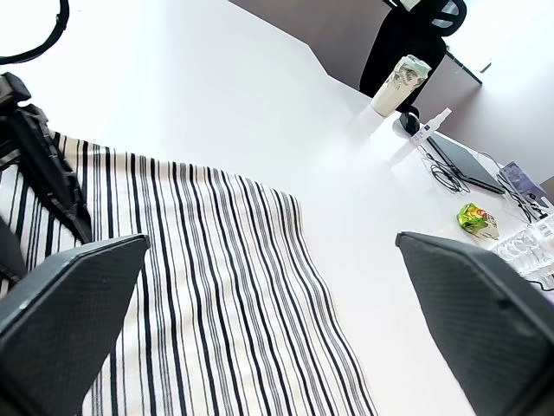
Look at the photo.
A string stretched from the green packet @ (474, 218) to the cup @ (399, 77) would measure 45 centimeters.
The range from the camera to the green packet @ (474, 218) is 58 centimeters.
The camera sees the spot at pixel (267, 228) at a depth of 29 centimeters.
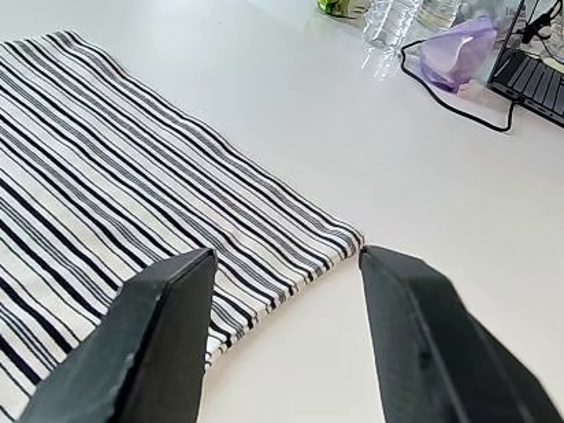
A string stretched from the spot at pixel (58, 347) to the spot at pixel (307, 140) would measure 27 centimeters.
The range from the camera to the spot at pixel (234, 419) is 19 centimeters.
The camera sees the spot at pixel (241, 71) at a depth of 45 centimeters.
